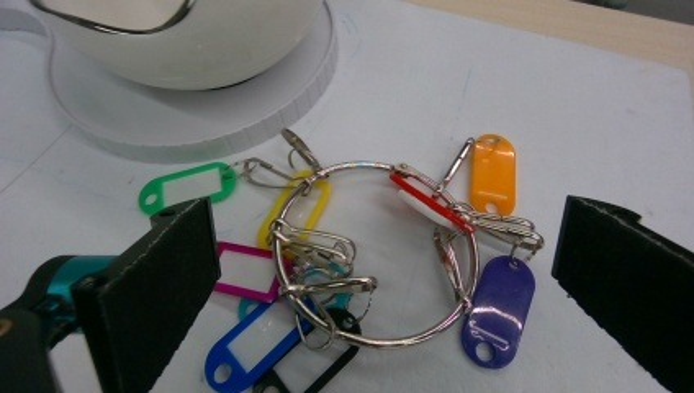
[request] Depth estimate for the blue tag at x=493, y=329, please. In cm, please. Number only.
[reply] 14.0
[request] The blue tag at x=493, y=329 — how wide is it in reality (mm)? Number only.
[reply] 20
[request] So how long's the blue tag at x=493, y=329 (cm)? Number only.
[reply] 4.6
